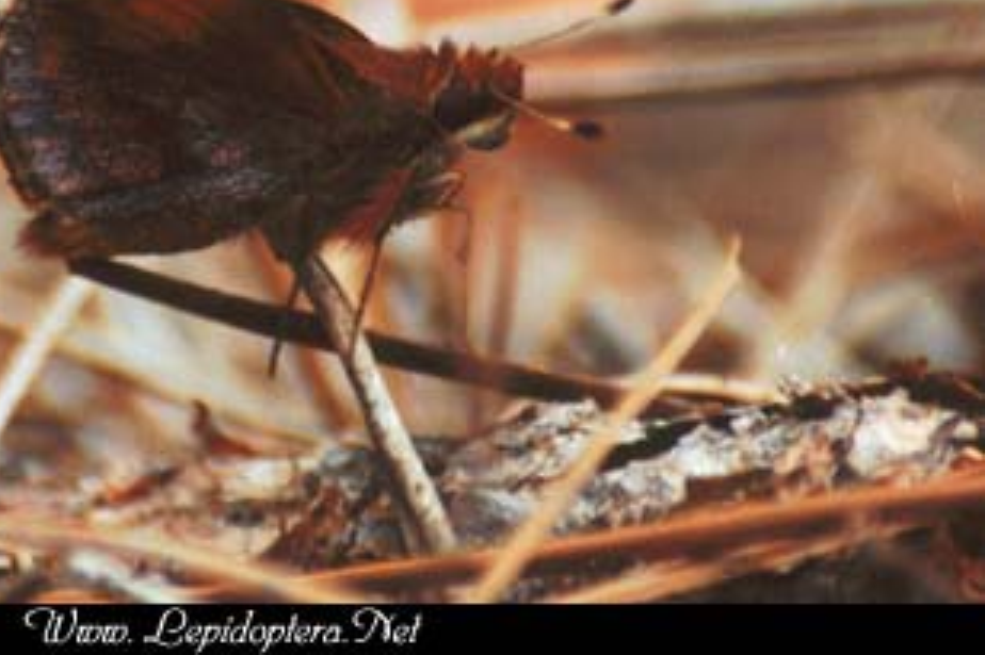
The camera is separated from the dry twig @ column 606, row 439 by 9.0 centimetres.
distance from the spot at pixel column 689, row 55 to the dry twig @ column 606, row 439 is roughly 2.4 centimetres
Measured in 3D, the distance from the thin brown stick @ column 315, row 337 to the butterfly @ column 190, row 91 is 0.9 centimetres.
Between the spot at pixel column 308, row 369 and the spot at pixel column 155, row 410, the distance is 0.6 centimetres.
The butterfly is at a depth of 9.6 centimetres.
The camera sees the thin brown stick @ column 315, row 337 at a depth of 9.4 centimetres.
